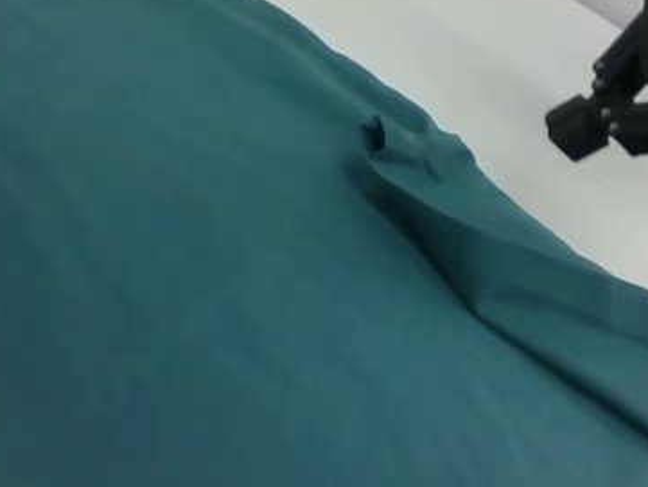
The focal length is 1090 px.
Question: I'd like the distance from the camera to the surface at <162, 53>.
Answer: 51 centimeters

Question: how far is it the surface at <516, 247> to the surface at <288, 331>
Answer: 13 centimeters

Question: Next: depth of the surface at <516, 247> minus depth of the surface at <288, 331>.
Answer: 8 centimeters

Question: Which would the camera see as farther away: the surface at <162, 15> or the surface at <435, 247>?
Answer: The surface at <162, 15>

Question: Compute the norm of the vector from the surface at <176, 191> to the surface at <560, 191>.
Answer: 23 centimeters

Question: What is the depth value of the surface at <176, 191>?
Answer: 43 centimeters

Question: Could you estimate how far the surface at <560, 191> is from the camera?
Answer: 57 centimeters

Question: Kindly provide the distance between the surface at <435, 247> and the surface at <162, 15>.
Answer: 19 centimeters

